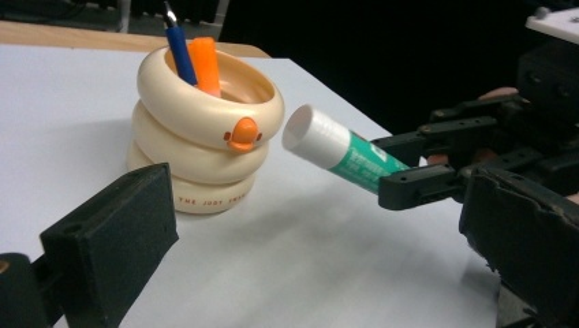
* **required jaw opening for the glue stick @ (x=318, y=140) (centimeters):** 2.3
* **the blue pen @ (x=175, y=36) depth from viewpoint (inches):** 7.6
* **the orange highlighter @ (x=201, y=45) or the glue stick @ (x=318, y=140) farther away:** orange highlighter
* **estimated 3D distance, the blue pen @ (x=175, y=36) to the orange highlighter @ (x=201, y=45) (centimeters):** 1.8
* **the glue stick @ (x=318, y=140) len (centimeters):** 5.9
